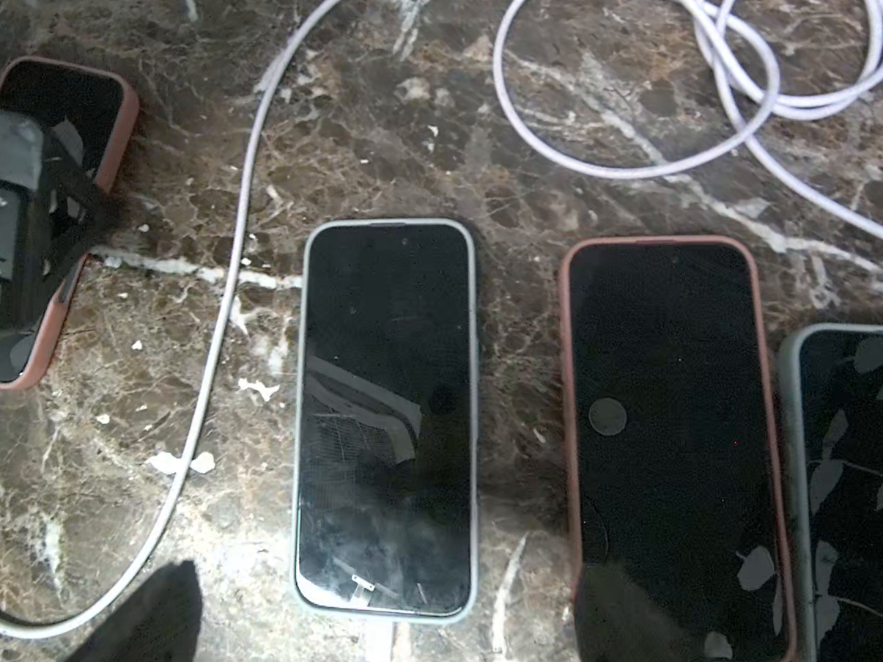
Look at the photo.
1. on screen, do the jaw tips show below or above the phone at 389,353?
Below
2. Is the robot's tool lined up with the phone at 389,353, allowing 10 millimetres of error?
No
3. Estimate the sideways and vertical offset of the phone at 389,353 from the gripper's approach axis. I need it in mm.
Right: 3 millimetres / down: 23 millimetres
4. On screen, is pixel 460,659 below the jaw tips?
Yes
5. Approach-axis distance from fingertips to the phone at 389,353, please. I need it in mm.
114 millimetres
